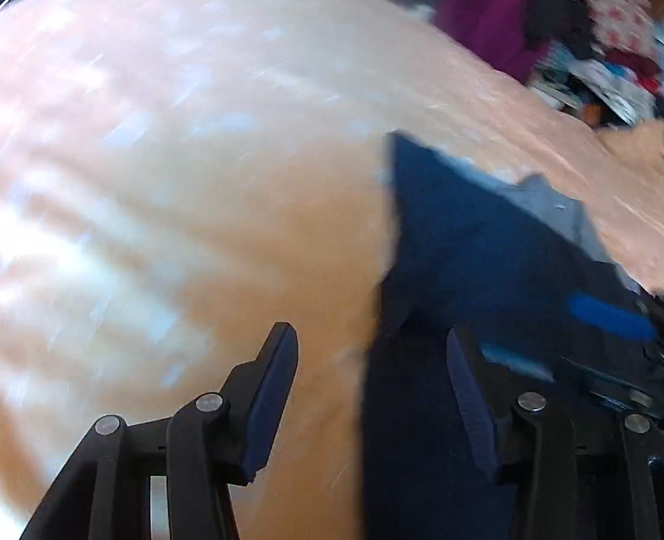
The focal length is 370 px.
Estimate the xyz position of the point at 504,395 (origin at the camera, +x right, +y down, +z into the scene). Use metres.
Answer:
(0.040, 0.031, 0.077)

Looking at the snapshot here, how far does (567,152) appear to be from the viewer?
2.058ft

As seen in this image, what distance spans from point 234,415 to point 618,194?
0.917 metres

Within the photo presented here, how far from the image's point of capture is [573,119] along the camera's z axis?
992 mm

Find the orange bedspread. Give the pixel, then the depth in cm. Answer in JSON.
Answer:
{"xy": [141, 175], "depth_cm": 23.2}

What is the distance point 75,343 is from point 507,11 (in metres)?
1.604

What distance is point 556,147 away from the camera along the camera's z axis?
23.85 inches

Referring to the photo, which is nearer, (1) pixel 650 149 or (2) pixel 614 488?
(2) pixel 614 488

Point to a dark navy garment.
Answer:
(476, 247)

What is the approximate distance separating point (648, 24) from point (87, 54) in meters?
2.081

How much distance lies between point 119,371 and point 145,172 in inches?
5.69

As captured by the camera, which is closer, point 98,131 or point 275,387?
point 275,387

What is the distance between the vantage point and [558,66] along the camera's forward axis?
121.1 centimetres

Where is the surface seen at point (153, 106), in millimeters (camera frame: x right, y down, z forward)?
(-162, -138, 273)

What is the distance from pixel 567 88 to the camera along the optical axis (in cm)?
124.1

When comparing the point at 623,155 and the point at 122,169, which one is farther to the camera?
the point at 623,155

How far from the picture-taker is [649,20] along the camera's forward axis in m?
0.927

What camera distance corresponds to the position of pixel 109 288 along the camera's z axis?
18.1 centimetres

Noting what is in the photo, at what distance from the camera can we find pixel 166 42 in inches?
12.99
